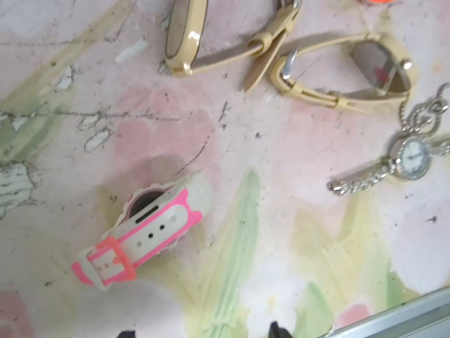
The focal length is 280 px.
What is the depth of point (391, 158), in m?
0.175
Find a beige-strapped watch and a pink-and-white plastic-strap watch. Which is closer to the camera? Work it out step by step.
Beige-strapped watch: at (379, 55), depth ≈ 14.6 cm
Pink-and-white plastic-strap watch: at (149, 227), depth ≈ 11.5 cm
Depths: 11.5 < 14.6
Closer to the camera: pink-and-white plastic-strap watch
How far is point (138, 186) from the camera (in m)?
0.149
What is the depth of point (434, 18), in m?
0.177
